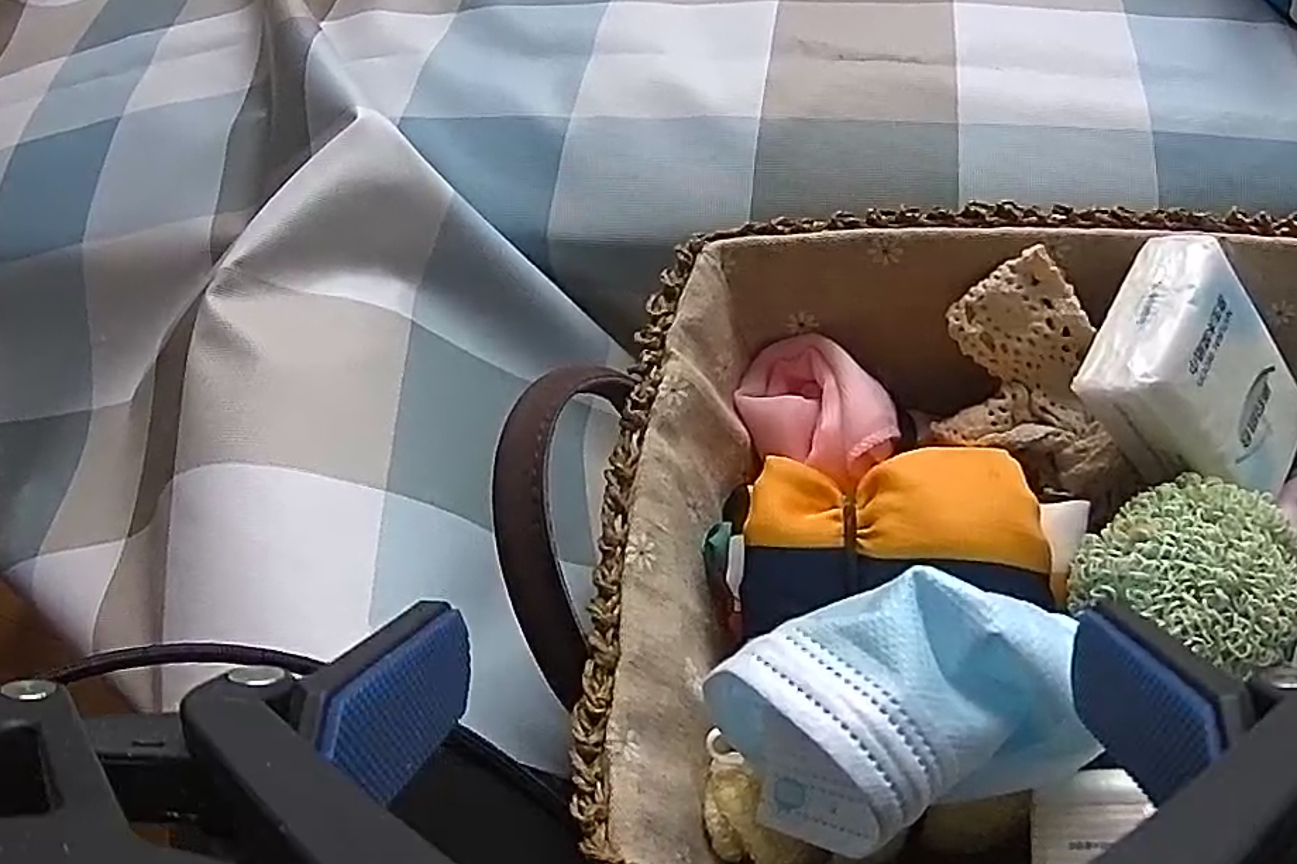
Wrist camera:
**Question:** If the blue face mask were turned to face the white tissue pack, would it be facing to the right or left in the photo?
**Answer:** Right

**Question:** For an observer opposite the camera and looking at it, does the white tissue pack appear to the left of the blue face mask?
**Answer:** Yes

